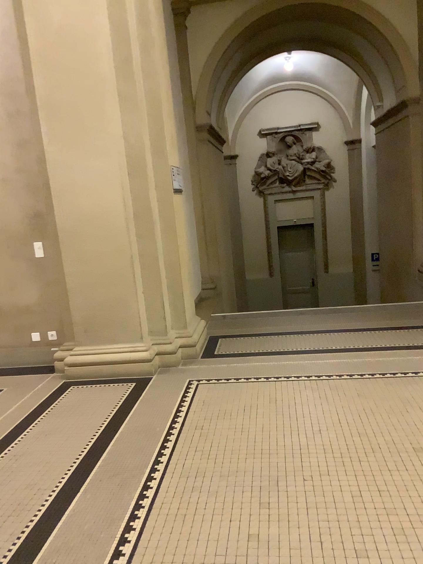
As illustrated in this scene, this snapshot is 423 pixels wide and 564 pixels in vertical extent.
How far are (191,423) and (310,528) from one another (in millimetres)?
1226

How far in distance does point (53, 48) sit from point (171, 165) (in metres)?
1.40

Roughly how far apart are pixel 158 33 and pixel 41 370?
3348 millimetres

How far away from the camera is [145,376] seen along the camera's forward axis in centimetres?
408

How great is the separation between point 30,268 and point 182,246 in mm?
1501

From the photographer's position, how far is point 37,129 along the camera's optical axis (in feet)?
13.7

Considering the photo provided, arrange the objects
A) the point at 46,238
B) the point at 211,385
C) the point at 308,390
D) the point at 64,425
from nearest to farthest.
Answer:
the point at 64,425 → the point at 308,390 → the point at 211,385 → the point at 46,238

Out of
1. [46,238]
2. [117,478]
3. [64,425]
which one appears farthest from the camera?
[46,238]

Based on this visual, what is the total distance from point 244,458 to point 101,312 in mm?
2043

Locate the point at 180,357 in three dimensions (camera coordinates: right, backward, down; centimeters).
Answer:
(-28, -443, 77)

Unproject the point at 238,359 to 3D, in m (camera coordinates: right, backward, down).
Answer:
(0.25, -4.30, 0.77)

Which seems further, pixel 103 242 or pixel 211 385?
pixel 103 242

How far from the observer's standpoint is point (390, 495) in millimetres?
2223

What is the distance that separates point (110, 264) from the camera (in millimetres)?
4094

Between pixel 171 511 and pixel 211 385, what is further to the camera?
pixel 211 385

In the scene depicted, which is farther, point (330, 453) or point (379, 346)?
point (379, 346)

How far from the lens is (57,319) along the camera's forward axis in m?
4.64

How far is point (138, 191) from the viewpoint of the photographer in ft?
13.6

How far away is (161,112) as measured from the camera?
4.28 metres

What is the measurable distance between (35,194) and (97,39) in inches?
58.9

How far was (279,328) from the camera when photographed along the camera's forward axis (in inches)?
195

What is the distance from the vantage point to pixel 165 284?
4.42 metres

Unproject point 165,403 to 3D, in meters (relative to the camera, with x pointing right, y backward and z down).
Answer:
(-0.34, -3.50, 0.95)
